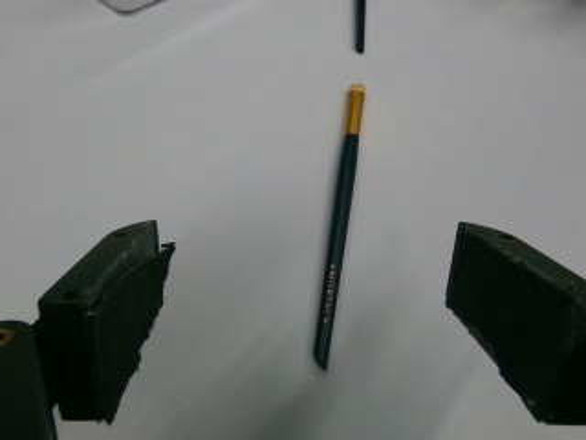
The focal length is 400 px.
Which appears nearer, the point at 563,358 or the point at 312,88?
the point at 563,358

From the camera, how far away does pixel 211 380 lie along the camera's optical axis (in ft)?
0.434

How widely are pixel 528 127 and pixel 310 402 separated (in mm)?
186

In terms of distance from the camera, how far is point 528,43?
0.267m

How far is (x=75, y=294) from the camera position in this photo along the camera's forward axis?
64 millimetres

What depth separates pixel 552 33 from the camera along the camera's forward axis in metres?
0.275

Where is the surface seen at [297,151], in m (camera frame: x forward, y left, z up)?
(0.196, -0.002, 0.034)

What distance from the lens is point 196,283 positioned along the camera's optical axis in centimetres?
15.2

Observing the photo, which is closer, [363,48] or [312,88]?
[312,88]

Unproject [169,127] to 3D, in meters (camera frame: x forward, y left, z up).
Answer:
(0.198, 0.063, 0.047)

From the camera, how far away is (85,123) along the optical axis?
0.195 m

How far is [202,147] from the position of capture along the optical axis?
0.192m

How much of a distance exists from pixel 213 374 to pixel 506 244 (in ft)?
0.322

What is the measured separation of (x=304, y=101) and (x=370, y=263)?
101mm

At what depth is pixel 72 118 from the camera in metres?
0.196

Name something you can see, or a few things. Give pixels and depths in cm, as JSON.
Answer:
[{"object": "small brush", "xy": [339, 228], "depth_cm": 16.8}]

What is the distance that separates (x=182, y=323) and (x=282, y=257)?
1.84 inches

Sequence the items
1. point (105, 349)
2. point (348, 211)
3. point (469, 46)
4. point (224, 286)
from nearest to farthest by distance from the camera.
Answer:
point (105, 349), point (224, 286), point (348, 211), point (469, 46)
